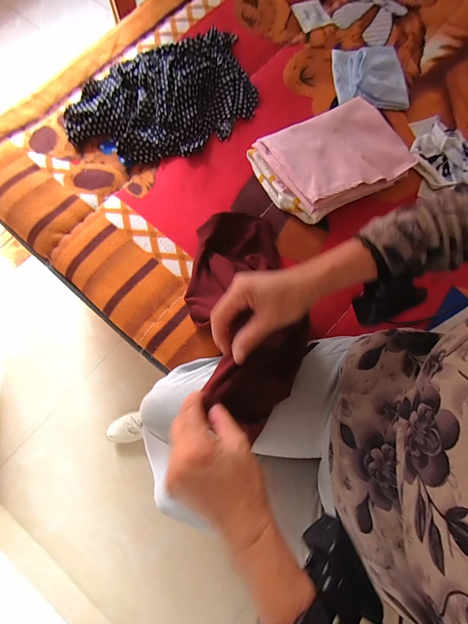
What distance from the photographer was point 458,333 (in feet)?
0.73

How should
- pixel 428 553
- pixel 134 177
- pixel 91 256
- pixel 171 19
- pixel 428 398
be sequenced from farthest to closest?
pixel 171 19 > pixel 134 177 > pixel 91 256 > pixel 428 398 > pixel 428 553

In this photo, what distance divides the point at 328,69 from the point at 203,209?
0.42 meters

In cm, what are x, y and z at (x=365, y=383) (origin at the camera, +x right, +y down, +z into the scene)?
(15.1, 8.1, 32.6)

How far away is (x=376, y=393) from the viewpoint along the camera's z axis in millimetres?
306

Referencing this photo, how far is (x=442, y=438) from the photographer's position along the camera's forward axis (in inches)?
7.83

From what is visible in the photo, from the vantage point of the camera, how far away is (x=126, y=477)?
2.837 feet

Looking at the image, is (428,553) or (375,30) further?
(375,30)

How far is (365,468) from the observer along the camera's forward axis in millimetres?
286

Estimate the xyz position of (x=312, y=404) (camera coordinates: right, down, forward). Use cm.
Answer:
(10.3, 12.1, 37.4)

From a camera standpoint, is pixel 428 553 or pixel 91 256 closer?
pixel 428 553

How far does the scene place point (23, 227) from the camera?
1.674 ft

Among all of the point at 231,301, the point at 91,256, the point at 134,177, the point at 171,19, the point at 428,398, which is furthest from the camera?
the point at 171,19

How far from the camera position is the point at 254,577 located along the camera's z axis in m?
0.21

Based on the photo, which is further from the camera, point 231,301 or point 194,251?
point 194,251

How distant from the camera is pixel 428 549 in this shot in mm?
181

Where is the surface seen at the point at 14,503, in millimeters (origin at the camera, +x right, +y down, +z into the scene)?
(-626, 546, 813)

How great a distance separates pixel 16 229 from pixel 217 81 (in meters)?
0.47

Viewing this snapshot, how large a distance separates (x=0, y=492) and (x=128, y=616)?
49.7 centimetres

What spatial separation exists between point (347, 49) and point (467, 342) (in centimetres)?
71.9

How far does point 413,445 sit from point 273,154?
1.571 feet

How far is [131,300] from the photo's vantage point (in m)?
0.49

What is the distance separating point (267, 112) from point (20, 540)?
122.3 cm
